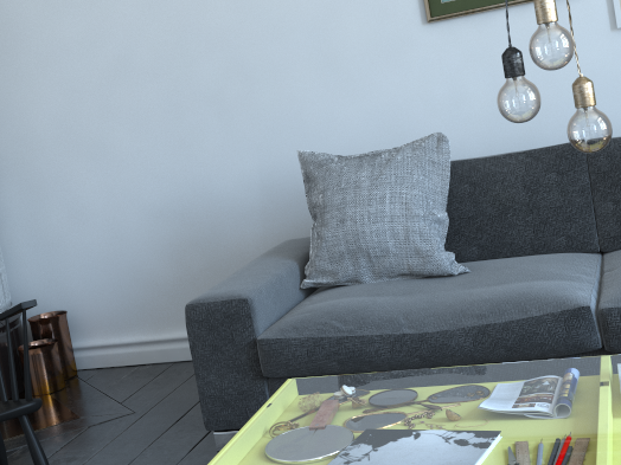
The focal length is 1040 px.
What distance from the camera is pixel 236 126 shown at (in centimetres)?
423

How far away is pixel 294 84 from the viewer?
413cm

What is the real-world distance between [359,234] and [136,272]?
140cm

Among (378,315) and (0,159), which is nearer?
(378,315)

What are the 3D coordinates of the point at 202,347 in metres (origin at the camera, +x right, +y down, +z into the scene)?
(-0.33, 0.35, 3.16)

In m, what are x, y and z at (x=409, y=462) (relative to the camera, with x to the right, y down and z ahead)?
(0.98, 2.30, 10.74)

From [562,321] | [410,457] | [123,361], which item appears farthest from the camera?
[410,457]

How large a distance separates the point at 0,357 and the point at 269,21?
1770 mm

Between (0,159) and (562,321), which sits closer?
(562,321)

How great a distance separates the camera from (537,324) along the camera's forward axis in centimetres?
285

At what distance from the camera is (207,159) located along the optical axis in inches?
169

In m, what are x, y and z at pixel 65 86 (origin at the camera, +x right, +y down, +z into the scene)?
(-1.05, -0.63, 4.41)

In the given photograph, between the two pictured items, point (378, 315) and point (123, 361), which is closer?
point (378, 315)

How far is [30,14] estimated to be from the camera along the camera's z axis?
4.39 metres

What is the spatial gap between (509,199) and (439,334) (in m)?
0.81

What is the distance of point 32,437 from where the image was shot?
104 inches

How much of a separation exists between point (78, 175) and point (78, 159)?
0.07m

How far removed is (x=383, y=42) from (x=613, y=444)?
768cm

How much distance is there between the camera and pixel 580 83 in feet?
6.00

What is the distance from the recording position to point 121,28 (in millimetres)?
4286

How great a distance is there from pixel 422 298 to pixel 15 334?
202cm

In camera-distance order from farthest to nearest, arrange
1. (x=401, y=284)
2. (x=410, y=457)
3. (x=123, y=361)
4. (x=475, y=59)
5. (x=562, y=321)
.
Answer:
1. (x=410, y=457)
2. (x=123, y=361)
3. (x=475, y=59)
4. (x=401, y=284)
5. (x=562, y=321)

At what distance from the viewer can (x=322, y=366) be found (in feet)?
9.95
